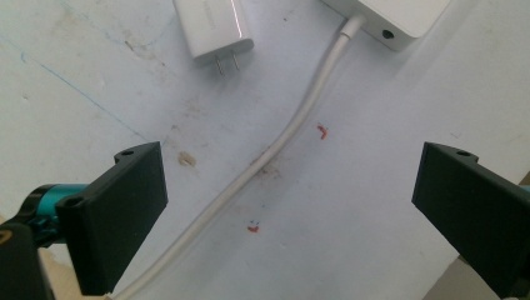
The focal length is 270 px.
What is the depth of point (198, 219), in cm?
22.5
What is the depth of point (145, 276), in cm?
23.1
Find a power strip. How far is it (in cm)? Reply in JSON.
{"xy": [400, 20], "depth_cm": 17.9}
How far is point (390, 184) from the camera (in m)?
0.21
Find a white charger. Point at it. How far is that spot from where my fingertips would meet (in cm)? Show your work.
Where the fingertips would meet: at (288, 168), depth ≈ 11.4 cm
White charger: at (213, 18), depth ≈ 19.1 cm
Ahead = object depth - fingertip depth = 19.1 - 11.4 = 7.7 cm
Right of the fingertips ≈ -4.6 cm
Down from the fingertips ≈ -10.1 cm
Total distance = √(ahead² + right² + down²) = √(7.7² + (-4.6)² + (-10.1)²) = 13.5 cm
